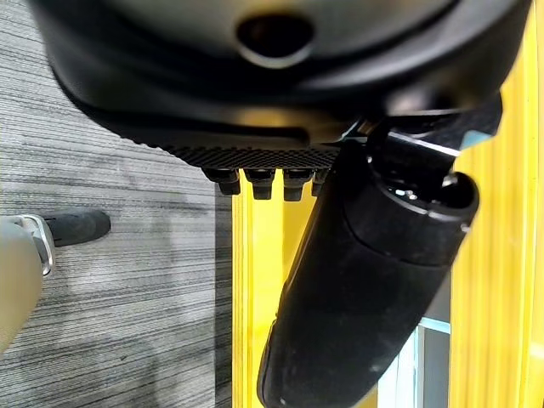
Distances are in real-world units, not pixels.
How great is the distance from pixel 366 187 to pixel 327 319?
0.045 m

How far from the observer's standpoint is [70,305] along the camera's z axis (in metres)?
0.500

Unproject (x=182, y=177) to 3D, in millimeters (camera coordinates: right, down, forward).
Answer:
(-247, -89, 624)

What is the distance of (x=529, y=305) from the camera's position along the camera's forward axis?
180 millimetres

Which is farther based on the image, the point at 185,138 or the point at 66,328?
the point at 66,328

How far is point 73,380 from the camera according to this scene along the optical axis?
499 millimetres

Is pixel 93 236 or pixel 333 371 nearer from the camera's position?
pixel 333 371

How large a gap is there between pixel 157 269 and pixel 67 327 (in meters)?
0.185

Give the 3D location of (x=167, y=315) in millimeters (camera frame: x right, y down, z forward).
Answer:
(-272, 238, 604)

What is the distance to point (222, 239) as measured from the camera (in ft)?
2.255

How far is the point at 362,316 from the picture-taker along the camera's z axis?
8.2cm

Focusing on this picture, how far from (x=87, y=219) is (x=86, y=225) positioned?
1.2 cm

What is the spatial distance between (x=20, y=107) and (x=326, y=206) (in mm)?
666

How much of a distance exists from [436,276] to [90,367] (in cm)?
68.6

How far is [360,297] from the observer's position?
0.264 feet

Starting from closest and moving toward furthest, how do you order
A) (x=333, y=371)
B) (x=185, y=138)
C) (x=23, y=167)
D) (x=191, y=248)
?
(x=185, y=138) < (x=333, y=371) < (x=23, y=167) < (x=191, y=248)

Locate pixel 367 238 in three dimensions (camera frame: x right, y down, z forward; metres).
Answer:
(0.024, 0.007, 0.075)

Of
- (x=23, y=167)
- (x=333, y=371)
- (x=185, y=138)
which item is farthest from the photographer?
(x=23, y=167)

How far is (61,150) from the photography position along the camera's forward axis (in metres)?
0.502

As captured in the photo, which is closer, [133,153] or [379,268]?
[379,268]

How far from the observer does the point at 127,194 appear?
55.9 centimetres

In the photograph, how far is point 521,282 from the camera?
0.181 metres
